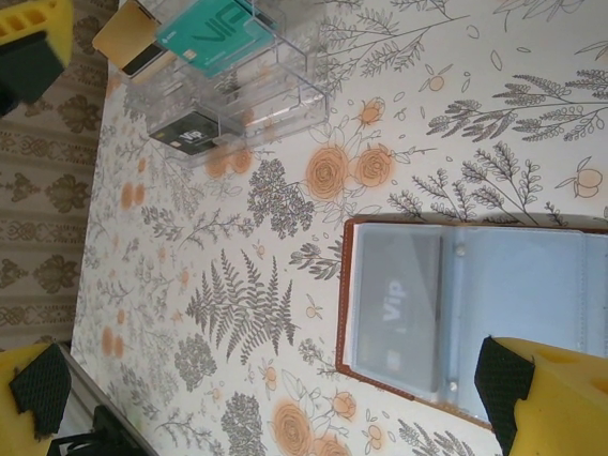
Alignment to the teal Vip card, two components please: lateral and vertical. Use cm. Left: 3.8 cm, up: 5.4 cm
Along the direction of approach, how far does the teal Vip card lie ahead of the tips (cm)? 26.7 cm
